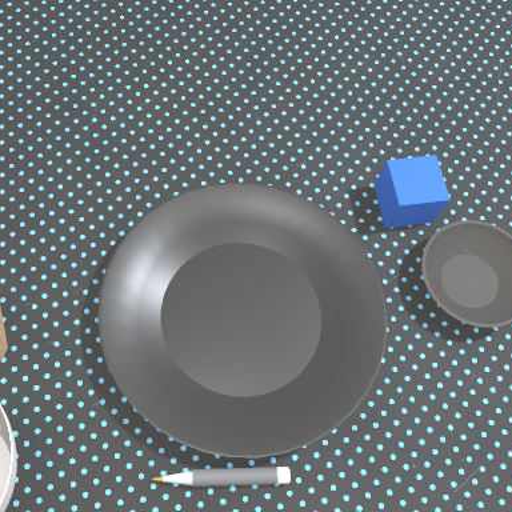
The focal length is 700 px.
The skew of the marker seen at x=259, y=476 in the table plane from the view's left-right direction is 3 deg.
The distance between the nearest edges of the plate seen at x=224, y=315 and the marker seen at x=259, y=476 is 0.015 metres.
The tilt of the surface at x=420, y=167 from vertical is 90 deg.
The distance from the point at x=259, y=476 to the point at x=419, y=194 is 0.273 metres.
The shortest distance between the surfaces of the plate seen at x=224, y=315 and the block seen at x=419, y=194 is 0.041 metres.
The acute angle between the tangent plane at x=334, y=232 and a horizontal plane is 25 deg.
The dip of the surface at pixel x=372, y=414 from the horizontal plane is 0 deg.
